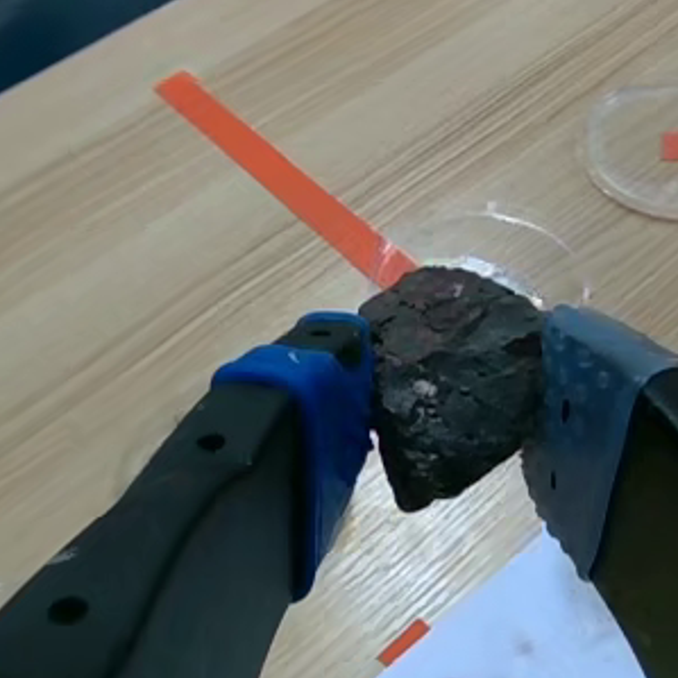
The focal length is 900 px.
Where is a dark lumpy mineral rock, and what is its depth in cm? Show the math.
Location: (459, 341)
Opposite edges: (447, 268), (470, 484)
Apparent span = √((470 - 447)² + (484 - 268)²) = 217 px
Real span ≈ 3.3 cm
Distance from the camera = focal length · real span / apparent span = 900 · 3.3 / 217 = 13.7 cm
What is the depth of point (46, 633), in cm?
7.0
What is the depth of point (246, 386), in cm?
11.3
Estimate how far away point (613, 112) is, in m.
0.44
